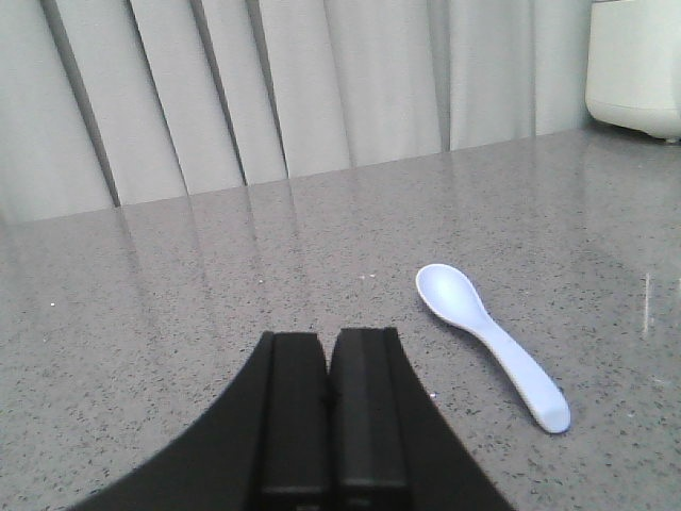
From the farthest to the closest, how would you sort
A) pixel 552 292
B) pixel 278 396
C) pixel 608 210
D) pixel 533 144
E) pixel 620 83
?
1. pixel 533 144
2. pixel 620 83
3. pixel 608 210
4. pixel 552 292
5. pixel 278 396

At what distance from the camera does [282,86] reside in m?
0.694

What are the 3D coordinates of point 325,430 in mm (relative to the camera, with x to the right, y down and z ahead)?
(-1, 30, 81)

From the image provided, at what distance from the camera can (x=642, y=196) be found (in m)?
0.496

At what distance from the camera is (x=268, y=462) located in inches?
2.93

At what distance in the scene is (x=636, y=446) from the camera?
0.785 feet

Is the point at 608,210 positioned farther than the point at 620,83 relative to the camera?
No

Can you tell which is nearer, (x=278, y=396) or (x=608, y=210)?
(x=278, y=396)

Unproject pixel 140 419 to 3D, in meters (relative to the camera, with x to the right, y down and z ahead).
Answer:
(-0.109, 0.107, 0.306)

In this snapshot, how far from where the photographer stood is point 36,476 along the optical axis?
0.277 metres

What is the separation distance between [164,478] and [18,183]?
774 mm

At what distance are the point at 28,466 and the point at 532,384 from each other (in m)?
0.268

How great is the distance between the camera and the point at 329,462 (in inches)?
2.95

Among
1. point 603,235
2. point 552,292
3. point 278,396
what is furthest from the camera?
point 603,235

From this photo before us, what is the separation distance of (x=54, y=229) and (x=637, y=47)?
0.733 metres

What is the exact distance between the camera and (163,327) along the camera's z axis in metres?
0.403

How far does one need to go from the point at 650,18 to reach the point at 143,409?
0.626m

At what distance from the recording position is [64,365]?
37.4cm

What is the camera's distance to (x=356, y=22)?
699 mm

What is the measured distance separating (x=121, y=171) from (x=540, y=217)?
0.532 metres

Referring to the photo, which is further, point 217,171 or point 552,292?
point 217,171

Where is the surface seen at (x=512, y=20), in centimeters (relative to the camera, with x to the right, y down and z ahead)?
(24.5, -28.7, 70.9)
